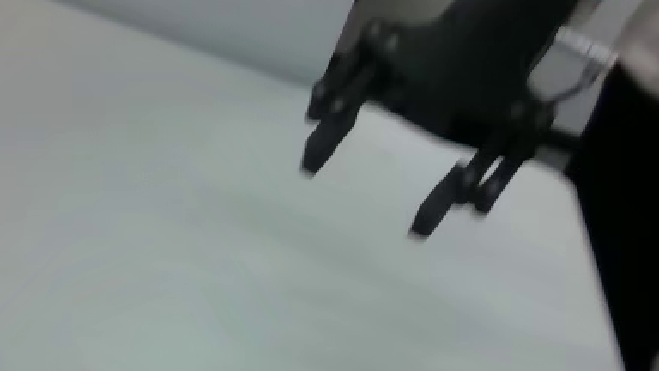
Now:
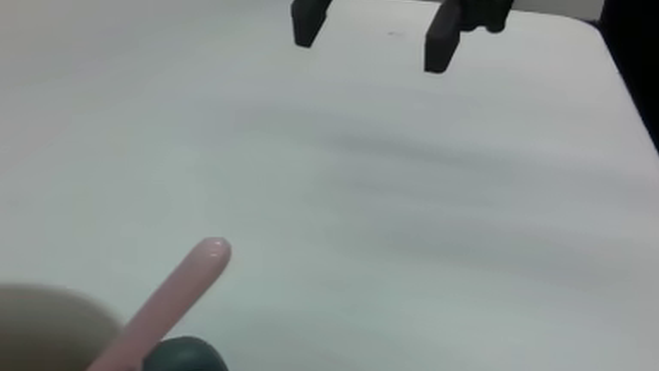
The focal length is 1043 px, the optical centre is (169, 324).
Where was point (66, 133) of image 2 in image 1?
[76, 203]
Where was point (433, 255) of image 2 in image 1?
out of view
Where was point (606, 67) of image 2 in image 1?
[579, 229]
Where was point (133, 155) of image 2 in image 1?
[137, 239]
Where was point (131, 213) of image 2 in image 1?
[129, 304]
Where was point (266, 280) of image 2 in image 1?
out of view
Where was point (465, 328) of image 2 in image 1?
out of view
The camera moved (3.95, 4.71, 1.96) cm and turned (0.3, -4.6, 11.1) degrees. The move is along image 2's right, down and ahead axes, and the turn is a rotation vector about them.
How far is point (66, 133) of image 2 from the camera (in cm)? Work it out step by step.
Same point in image 1: (76, 203)
Lens distortion: small
Corrected for the turn = (76, 203) rotated by (-0.3, 4.6, -11.1) degrees = (139, 221)
Disparity in y = 221 − 133 = 88 px
Pixels from centre = 221 − 324 = -103 px
Depth = (focal length × move down − pixels from centre × move ahead) / disparity = (1043 × 4.71 − (-103) × 1.96) / 88 = (4912.53 − (-201.88)) / 88 = 5114.41 / 88 = 58.1 cm
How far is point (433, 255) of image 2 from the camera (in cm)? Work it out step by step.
Same point in image 1: out of view, so can't triangulate
Estimated depth ≈ 50.0 cm
